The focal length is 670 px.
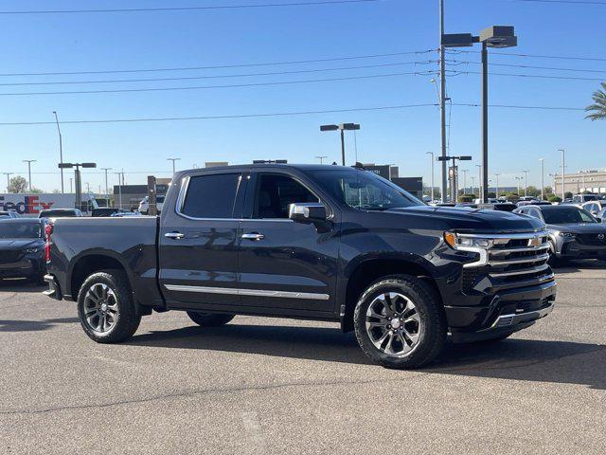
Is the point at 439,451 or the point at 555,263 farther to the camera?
the point at 555,263

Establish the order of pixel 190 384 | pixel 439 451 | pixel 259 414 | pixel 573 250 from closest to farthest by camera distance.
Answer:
pixel 439 451 < pixel 259 414 < pixel 190 384 < pixel 573 250

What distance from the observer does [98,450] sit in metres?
4.55

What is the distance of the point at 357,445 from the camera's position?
4531mm

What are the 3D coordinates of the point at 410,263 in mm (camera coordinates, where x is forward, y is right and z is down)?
(6422, 1026, 339)

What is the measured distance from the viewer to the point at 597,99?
47.2m

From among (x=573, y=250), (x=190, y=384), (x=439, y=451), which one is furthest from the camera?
(x=573, y=250)

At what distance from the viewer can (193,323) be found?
31.6ft

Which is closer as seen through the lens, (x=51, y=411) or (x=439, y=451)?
(x=439, y=451)

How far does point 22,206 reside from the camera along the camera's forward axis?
5300 centimetres

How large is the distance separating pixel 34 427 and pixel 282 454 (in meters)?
2.01

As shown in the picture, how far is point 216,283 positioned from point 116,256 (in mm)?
1471

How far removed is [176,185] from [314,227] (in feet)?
6.66

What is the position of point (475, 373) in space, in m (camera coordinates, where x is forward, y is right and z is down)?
(6.32, 1.62, 1.37)

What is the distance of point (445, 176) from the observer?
110 ft

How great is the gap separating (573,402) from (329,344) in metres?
3.09

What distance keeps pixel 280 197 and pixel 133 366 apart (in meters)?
2.33

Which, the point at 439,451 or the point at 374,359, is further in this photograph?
the point at 374,359

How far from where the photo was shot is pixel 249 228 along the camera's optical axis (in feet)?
23.4

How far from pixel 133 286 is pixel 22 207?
49.5m

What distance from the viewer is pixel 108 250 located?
8.03 m

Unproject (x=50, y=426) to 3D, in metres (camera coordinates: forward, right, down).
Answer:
(5.09, -1.91, 1.50)

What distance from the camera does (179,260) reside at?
7523 millimetres
